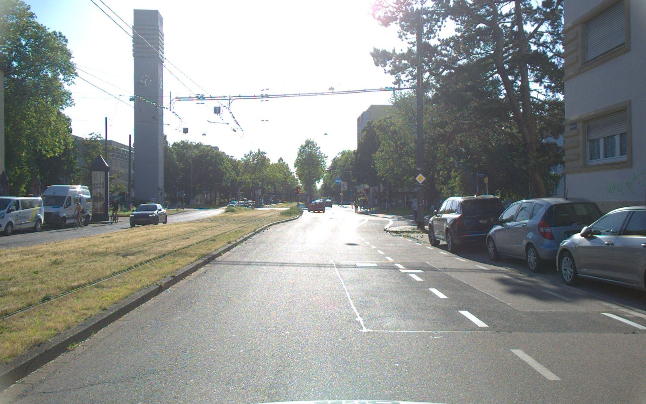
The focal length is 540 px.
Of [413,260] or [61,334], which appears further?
[413,260]

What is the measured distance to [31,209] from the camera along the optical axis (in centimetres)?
3203

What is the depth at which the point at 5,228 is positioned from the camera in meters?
29.4

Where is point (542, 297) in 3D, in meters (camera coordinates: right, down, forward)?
(3.51, 1.54, 8.92)

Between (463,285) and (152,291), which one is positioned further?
(463,285)

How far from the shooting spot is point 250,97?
96.5 ft

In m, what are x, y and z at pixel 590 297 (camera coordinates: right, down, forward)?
(4.26, 1.53, 8.83)

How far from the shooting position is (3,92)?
46.9 metres

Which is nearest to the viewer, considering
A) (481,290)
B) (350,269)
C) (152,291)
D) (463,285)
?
(152,291)

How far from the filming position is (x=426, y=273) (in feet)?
38.1

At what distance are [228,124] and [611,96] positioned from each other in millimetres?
19059

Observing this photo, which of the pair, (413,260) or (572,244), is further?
(413,260)

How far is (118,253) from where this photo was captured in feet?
45.6

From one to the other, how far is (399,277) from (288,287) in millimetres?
2595

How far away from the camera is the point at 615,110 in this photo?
16.3 m

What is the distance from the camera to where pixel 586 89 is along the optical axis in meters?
17.8

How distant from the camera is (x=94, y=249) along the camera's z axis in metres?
14.7

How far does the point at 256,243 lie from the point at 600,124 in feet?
39.5

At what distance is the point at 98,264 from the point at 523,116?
80.3 feet

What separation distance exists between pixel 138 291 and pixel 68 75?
56520mm

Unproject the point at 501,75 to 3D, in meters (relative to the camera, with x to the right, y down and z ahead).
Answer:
(9.28, -6.29, 29.19)

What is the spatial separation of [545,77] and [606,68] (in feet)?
54.4

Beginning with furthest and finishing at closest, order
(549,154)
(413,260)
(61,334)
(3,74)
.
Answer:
(3,74)
(549,154)
(413,260)
(61,334)
